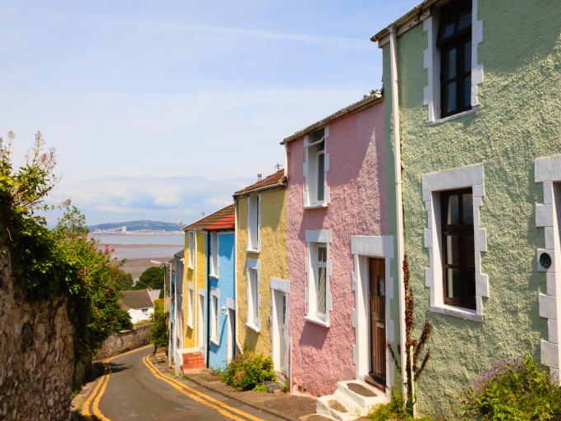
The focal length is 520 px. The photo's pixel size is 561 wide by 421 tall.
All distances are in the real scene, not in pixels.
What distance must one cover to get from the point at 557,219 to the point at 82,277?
671cm

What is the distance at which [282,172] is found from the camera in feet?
53.8

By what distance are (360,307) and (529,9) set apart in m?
6.15

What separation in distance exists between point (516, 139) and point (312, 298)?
730cm

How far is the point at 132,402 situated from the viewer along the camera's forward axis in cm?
1546

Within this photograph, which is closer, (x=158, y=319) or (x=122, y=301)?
(x=158, y=319)

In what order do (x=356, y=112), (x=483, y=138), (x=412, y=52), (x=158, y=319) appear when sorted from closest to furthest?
1. (x=483, y=138)
2. (x=412, y=52)
3. (x=356, y=112)
4. (x=158, y=319)

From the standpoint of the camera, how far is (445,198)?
794 cm

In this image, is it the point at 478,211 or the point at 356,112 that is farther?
the point at 356,112

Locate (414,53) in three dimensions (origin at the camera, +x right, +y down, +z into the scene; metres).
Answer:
(2.19, -2.57, 8.33)

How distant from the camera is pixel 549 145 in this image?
5.90m

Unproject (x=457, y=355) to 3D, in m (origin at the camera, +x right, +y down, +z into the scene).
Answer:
(2.55, 2.09, 7.35)

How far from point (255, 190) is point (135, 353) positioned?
3086 centimetres

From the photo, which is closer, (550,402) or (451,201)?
(550,402)

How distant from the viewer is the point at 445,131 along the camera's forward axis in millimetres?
7626

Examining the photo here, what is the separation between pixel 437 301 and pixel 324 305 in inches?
195

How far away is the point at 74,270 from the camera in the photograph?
7570 mm

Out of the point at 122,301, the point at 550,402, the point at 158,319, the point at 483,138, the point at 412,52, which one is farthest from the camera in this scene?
the point at 122,301

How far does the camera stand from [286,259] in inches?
558

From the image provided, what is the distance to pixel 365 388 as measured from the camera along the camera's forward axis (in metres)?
9.58

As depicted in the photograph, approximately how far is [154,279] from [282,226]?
66.7 meters

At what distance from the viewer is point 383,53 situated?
9.12 metres

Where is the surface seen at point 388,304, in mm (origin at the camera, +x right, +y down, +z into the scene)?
(1916, 1656, 9056)
